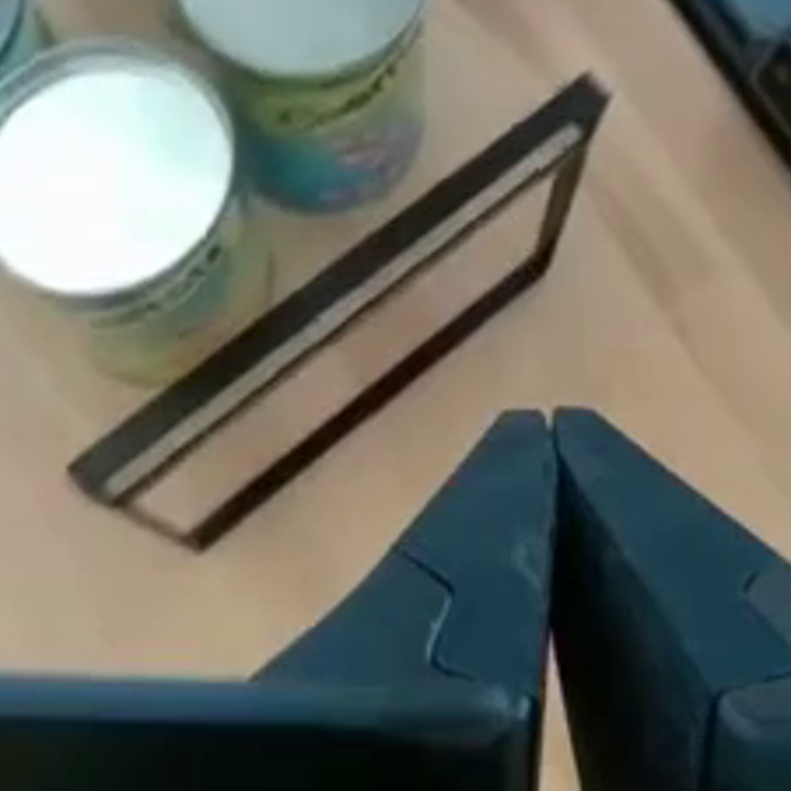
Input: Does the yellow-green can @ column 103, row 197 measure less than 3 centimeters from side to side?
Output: No.
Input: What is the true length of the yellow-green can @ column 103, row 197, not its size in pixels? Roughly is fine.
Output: 9 centimeters.
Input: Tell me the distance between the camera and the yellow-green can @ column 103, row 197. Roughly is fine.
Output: 28 centimeters.
